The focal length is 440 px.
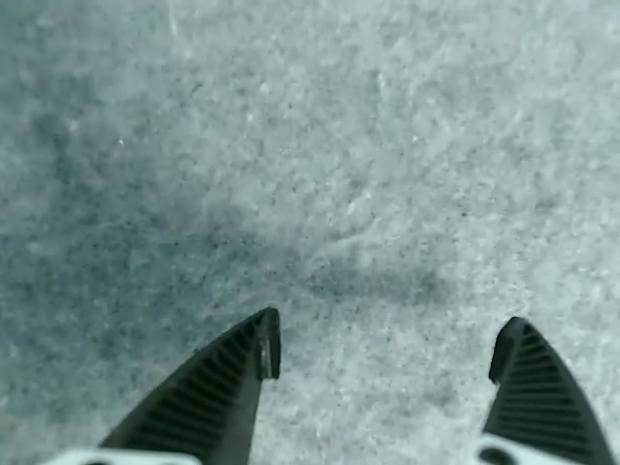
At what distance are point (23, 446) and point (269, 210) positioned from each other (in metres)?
0.104

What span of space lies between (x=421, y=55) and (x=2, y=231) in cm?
14.3

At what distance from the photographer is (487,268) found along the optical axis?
0.143 m

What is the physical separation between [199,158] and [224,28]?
43mm

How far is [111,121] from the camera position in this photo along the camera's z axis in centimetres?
13.6

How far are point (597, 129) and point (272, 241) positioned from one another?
11.6 cm

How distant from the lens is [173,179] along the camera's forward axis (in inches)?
5.40

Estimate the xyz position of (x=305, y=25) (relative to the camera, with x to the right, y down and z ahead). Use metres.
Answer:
(-0.005, -0.067, 0.142)

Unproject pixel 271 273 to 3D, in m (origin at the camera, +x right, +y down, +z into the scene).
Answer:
(-0.016, 0.013, 0.138)

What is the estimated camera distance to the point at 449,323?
0.142 meters

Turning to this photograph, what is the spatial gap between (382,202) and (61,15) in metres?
0.117

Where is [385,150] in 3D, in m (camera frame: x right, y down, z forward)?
(0.020, -0.027, 0.142)

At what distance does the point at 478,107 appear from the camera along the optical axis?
0.478 feet

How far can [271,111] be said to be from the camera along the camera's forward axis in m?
0.140

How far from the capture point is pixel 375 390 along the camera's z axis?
0.139 meters

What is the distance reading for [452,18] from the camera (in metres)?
0.147

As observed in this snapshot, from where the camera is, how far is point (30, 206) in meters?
0.134

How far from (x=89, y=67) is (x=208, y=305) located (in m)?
0.083
